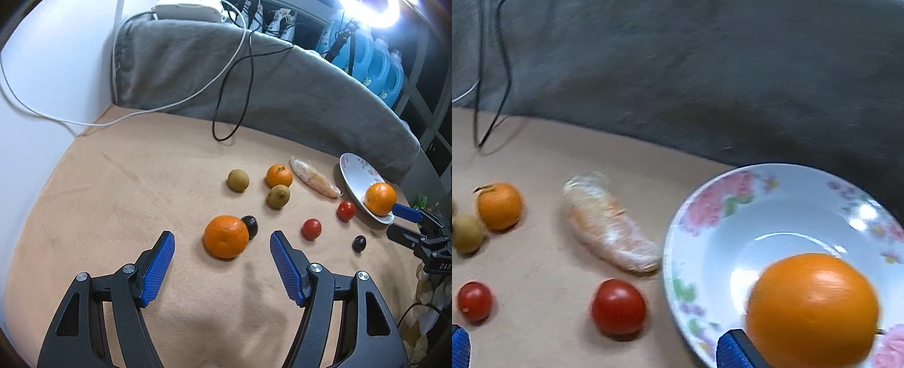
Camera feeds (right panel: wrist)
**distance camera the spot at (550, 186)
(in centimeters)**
27.9

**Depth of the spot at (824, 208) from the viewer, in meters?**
0.251

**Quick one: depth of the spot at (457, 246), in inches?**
8.2

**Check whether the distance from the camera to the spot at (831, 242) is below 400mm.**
yep

